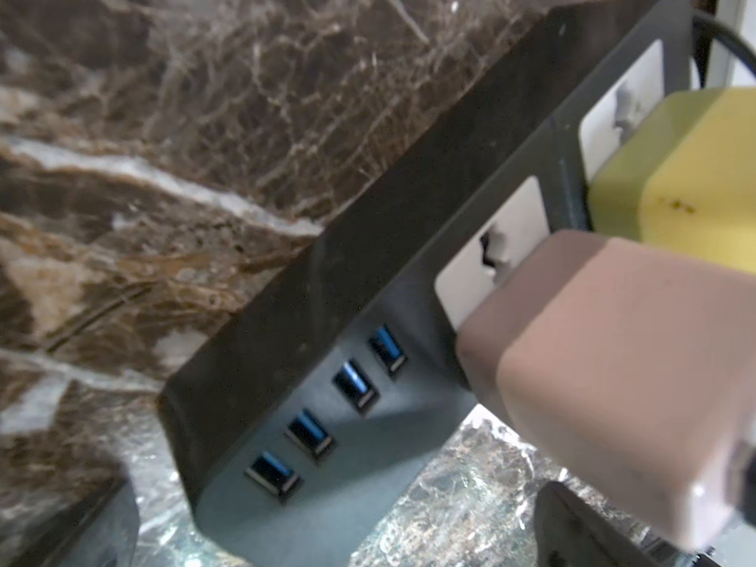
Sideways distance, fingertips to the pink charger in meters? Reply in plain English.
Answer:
Something like 0.051 m to the right.
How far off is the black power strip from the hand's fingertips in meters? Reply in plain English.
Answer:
roughly 0.033 m
